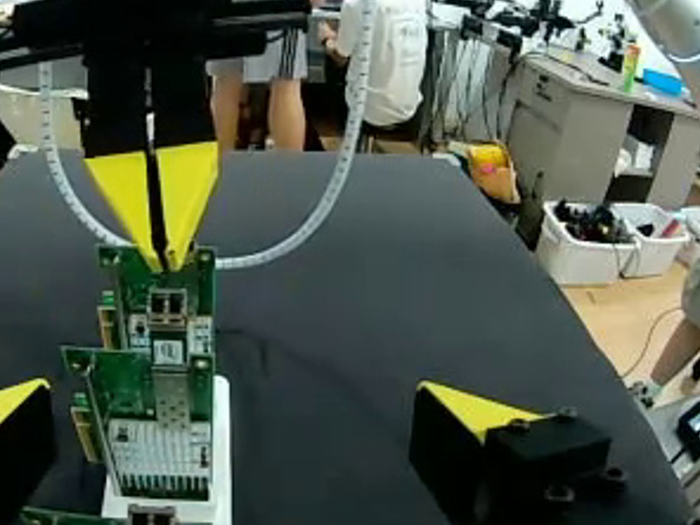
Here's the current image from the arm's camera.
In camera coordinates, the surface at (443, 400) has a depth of 10.1 cm.
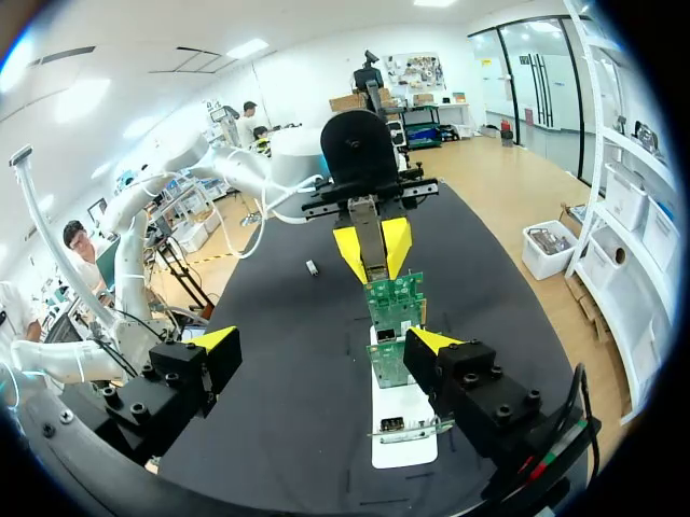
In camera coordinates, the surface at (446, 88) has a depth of 308.8 cm.
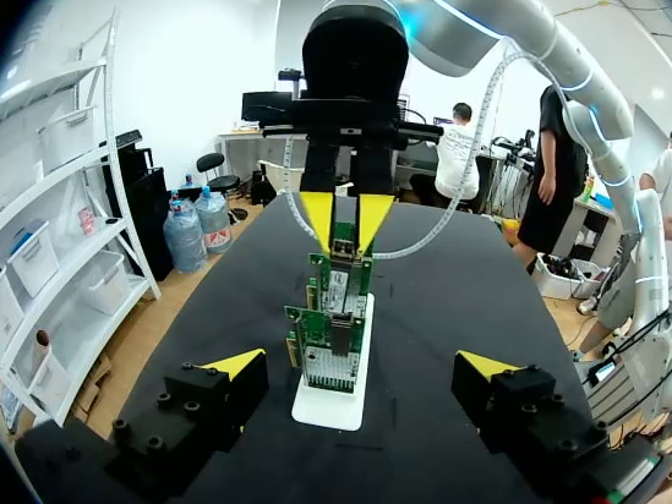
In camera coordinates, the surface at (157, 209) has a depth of 140.3 cm.
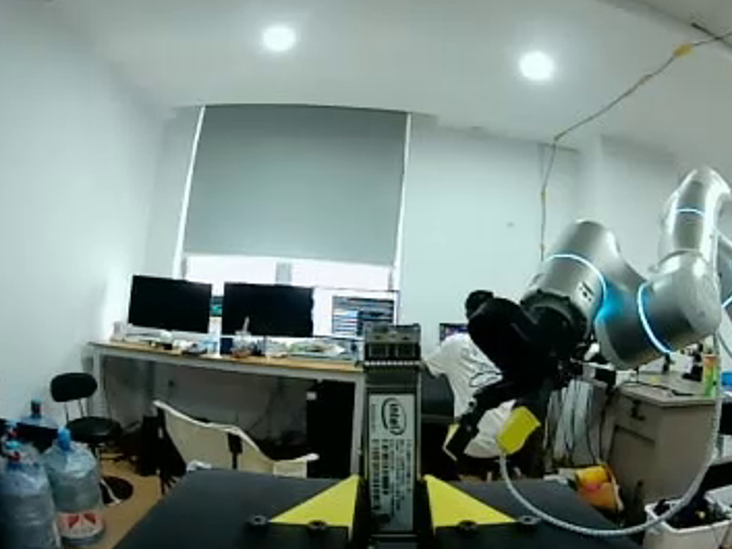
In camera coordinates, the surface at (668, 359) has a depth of 253.8 cm.
